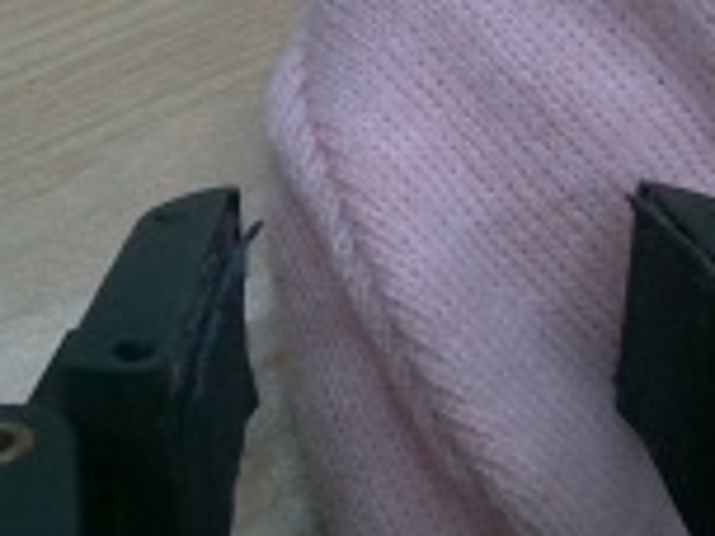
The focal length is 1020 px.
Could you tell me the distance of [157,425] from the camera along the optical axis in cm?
7.4

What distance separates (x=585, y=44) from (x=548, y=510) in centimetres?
5.0

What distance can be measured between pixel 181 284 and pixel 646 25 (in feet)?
0.19

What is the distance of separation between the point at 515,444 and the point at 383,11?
5.5 cm

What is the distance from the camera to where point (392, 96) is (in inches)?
4.65

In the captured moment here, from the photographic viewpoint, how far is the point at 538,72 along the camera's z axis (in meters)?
0.11

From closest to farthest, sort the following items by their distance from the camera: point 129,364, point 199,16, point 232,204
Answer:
point 129,364 < point 232,204 < point 199,16

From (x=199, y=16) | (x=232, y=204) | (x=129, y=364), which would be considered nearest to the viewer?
(x=129, y=364)

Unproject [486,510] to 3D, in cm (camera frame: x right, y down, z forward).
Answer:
(1.2, 2.3, 9.9)

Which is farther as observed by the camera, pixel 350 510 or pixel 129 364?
pixel 350 510

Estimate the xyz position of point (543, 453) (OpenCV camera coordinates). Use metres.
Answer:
(0.018, 0.018, 0.099)

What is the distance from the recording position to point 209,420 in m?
0.08

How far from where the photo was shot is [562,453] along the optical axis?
10.0 cm

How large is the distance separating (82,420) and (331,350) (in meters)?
0.04

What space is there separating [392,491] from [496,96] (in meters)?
0.04

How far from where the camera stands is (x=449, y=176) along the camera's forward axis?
0.11m

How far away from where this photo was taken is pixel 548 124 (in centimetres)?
11.1

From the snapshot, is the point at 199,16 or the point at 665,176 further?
the point at 199,16

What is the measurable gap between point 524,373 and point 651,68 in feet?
0.12

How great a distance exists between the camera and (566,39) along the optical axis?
113 millimetres

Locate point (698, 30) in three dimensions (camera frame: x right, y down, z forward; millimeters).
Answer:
(36, -25, 106)

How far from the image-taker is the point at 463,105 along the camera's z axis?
11.5cm

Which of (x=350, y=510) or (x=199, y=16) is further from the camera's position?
(x=199, y=16)
